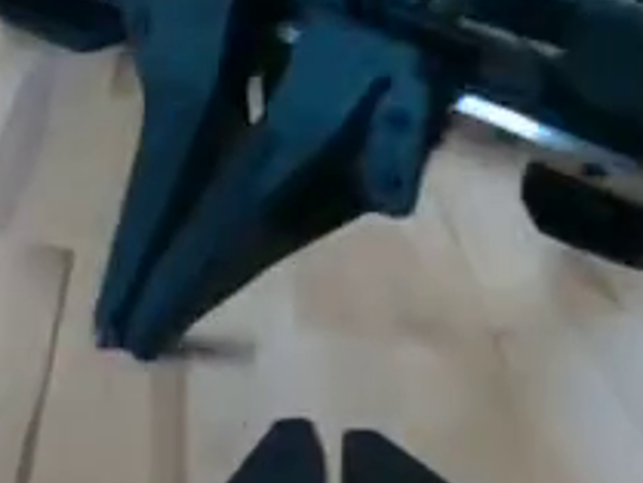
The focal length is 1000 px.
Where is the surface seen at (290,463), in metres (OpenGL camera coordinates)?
(-0.003, -0.021, -0.093)

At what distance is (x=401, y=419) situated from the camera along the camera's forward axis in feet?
1.115

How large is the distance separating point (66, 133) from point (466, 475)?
25.3cm

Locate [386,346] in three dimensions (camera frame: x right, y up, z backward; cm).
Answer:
(2.4, -4.0, -38.1)

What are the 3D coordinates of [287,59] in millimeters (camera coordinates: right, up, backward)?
(-8, 38, -214)

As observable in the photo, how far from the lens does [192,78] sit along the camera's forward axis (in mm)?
203

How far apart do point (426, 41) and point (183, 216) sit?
0.061m

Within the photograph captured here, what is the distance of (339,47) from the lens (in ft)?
0.659

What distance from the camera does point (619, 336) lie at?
458mm

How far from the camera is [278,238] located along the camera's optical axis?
212 millimetres

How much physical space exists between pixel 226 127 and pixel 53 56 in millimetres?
371

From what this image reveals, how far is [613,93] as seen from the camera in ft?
0.623

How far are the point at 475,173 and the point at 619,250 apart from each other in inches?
14.59

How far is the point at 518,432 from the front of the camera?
35.6 centimetres

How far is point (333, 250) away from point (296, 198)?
0.232 meters

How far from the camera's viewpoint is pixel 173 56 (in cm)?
20.5

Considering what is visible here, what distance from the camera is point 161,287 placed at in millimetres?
193
